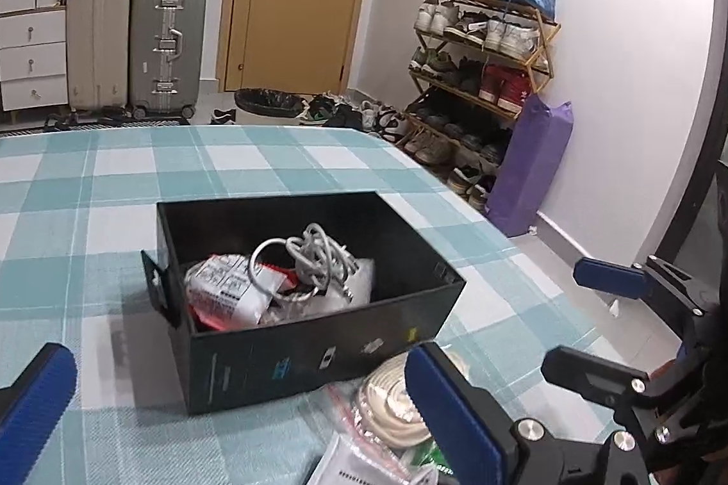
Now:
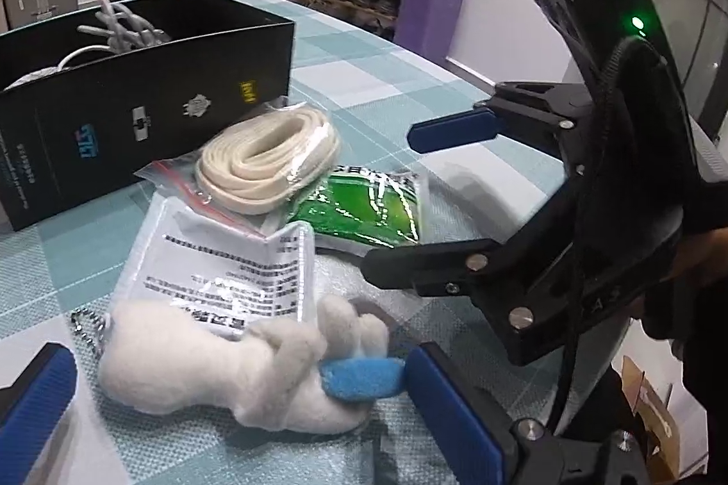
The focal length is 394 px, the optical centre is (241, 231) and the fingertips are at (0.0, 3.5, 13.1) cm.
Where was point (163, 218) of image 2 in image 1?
[337, 453]
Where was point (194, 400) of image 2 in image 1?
out of view
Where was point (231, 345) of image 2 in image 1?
out of view
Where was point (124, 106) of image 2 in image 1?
[322, 347]
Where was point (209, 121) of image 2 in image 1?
[376, 354]
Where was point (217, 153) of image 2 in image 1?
[379, 391]
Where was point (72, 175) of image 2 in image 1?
[258, 388]
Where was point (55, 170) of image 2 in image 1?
[246, 384]
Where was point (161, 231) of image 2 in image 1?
[336, 466]
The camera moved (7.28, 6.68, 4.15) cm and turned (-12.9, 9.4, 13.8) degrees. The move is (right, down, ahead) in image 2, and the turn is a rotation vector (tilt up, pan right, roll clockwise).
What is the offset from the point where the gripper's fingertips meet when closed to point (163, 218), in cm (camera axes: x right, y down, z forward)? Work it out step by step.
Match in image 1: (337, 453)
Lens distortion: too large to triangulate
Estimated depth ≈ 16.1 cm
Right of the camera = (x - centre x) * depth / focal length = (163 - 241) * 16.1 / 394 = -3.2 cm
Down from the camera = (y - centre y) * depth / focal length = (218 - 231) * 16.1 / 394 = -0.5 cm
From the fingertips = (right, down, depth) - fingertips = (-3.2, -0.5, 16.1) - (0.0, 3.5, 13.1) = (-3.2, -4.0, 3.0) cm
Between the fingers? no
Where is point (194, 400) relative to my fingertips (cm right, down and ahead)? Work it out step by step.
Match in image 1: out of view, so can't triangulate
Estimated depth ≈ 11.4 cm
Right of the camera ≈ -1.5 cm
Down from the camera ≈ 5.2 cm
From the fingertips = (right, down, depth) - fingertips = (-1.5, 5.2, 11.4) - (0.0, 3.5, 13.1) = (-1.5, 1.7, -1.7) cm
Between the fingers? maybe
